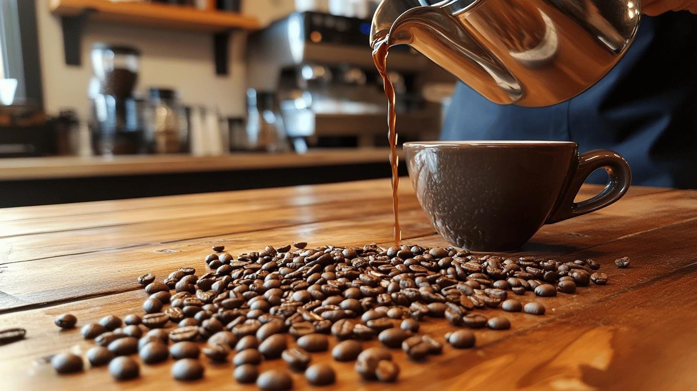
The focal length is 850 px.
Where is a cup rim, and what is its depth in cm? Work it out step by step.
Position in the image: (485, 143)
Edges: (403, 145), (576, 143)
Apparent size = √((576 − 403)² + (145 − 143)²) = 173 px
Real size ≈ 9.9 cm
Distance = focal length × real size ÷ apparent size = 850 × 9.9 ÷ 173 = 48.6 cm
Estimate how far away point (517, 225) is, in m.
0.477
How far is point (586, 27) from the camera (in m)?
0.481
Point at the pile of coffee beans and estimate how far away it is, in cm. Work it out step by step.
Position in the image: (319, 309)
Edges: (56, 355), (624, 263)
Apparent size = √((624 − 56)² + (355 − 263)²) = 575 px
Real size ≈ 26.8 cm
Distance = focal length × real size ÷ apparent size = 850 × 26.8 ÷ 575 = 39.6 cm
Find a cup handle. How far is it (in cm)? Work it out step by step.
Position in the image: (580, 177)
Edges: (545, 224), (623, 158)
Apparent size = √((623 − 545)² + (224 − 158)²) = 102 px
Real size ≈ 5.9 cm
Distance = focal length × real size ÷ apparent size = 850 × 5.9 ÷ 102 = 49.2 cm
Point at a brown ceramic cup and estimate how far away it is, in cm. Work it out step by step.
Position in the image: (507, 187)
Edges: (417, 193), (630, 181)
Apparent size = √((630 − 417)² + (193 − 181)²) = 213 px
Real size ≈ 12.0 cm
Distance = focal length × real size ÷ apparent size = 850 × 12.0 ÷ 213 = 47.9 cm
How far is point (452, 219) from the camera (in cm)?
48.8
